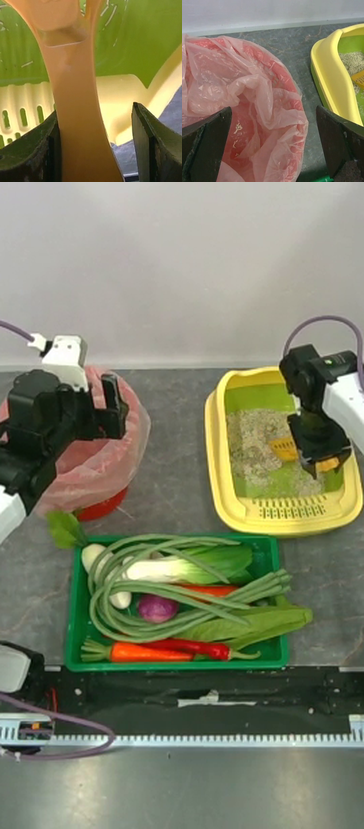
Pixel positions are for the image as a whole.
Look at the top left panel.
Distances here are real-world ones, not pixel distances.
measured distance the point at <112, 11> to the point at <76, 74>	14.8 centimeters
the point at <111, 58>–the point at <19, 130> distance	12.1 centimeters
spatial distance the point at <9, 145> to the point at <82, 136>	2.8 centimeters
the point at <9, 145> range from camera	9.1 centimeters
